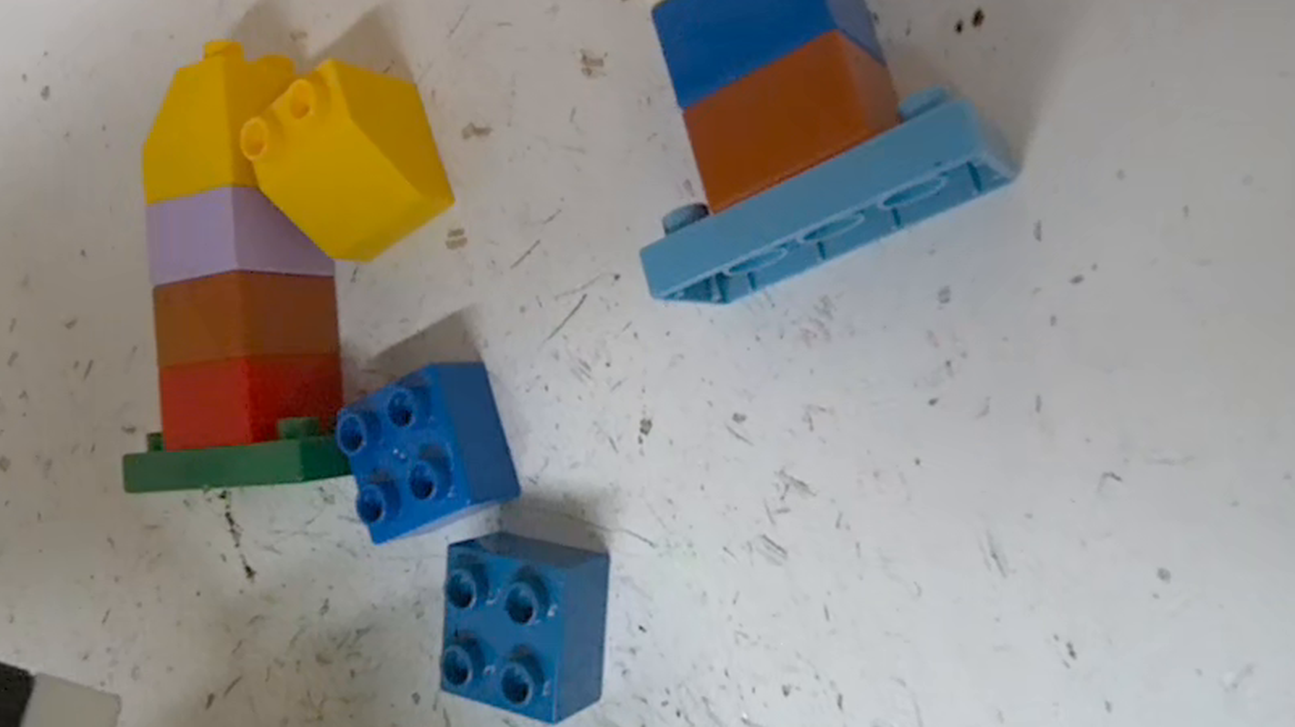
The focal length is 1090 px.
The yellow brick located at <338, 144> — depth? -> 25.0 centimetres.
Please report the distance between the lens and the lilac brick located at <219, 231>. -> 26.4 centimetres.
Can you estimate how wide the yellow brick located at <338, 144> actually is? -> 4.2 centimetres.
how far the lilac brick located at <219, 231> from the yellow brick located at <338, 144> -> 4.0 centimetres.
